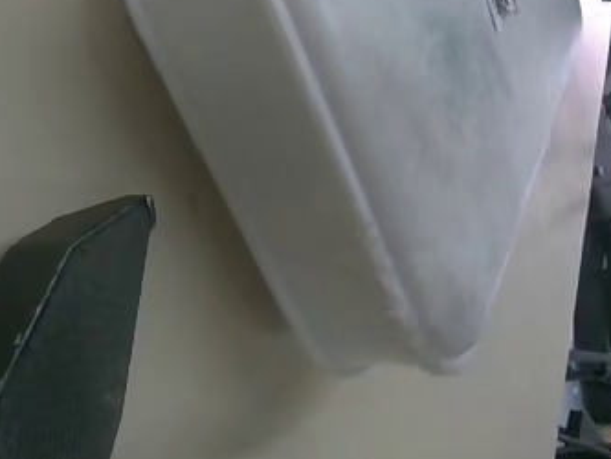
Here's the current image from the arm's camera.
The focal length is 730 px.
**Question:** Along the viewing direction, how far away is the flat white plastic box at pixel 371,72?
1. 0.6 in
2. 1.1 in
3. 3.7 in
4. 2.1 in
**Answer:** 3. 3.7 in

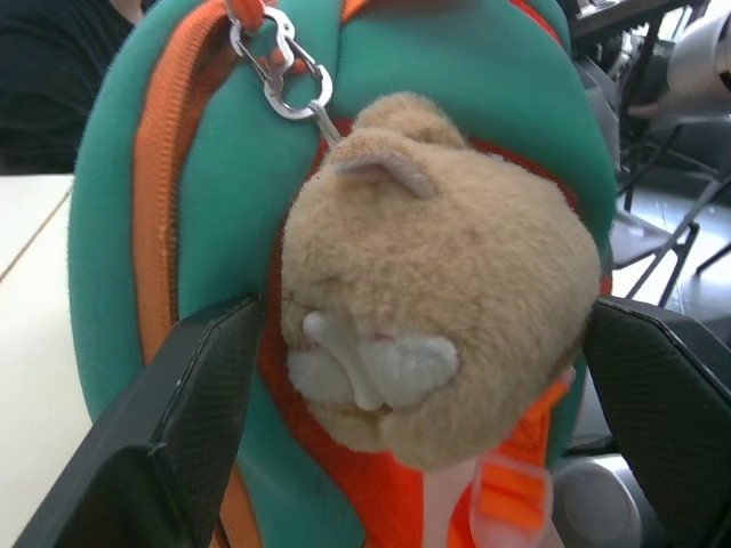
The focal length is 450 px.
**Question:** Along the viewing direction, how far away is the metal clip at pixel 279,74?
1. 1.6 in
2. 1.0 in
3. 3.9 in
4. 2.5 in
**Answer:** 3. 3.9 in

